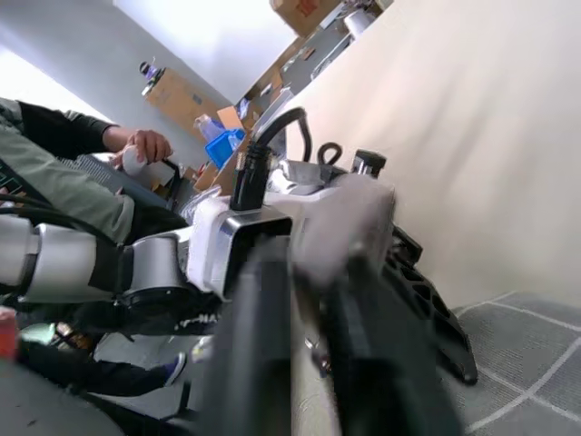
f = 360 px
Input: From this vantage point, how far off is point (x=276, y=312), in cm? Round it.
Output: 6 cm
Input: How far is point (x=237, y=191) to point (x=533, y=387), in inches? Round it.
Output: 5 in
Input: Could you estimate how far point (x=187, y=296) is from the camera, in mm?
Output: 265 mm
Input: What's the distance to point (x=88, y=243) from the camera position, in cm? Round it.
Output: 28 cm
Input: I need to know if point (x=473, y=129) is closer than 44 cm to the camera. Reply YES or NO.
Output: YES
